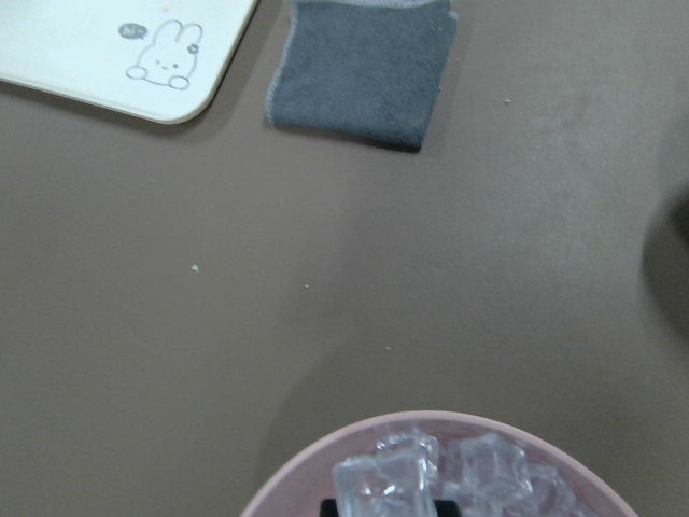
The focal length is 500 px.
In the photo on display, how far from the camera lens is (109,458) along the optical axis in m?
0.329

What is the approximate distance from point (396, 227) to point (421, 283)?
0.143ft

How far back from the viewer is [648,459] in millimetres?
284

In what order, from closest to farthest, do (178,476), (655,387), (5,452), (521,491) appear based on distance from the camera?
(521,491)
(655,387)
(178,476)
(5,452)

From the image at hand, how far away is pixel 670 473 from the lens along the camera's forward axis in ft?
0.920

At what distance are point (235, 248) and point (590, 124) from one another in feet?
0.877

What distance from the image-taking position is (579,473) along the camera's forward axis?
201 millimetres

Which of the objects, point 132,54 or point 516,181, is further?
point 132,54

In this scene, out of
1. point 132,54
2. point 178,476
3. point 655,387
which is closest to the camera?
point 655,387

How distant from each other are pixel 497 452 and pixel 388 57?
0.289m

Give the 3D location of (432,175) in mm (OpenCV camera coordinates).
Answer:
(62, -59, 356)

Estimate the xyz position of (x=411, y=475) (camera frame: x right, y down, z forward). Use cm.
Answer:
(2.1, 7.0, 15.9)

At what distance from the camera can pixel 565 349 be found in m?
0.308

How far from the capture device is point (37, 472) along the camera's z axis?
33.3cm

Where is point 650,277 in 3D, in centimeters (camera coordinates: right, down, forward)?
(19.2, 1.3, 31.4)

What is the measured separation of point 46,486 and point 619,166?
44.0cm

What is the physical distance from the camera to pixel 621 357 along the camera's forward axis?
0.302 m

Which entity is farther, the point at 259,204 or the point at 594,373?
the point at 259,204

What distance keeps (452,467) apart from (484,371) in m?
0.094

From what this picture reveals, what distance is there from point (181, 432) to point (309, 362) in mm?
96

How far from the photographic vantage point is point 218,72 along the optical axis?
15.75 inches

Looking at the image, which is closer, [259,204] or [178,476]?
[178,476]

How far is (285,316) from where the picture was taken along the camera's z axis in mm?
341
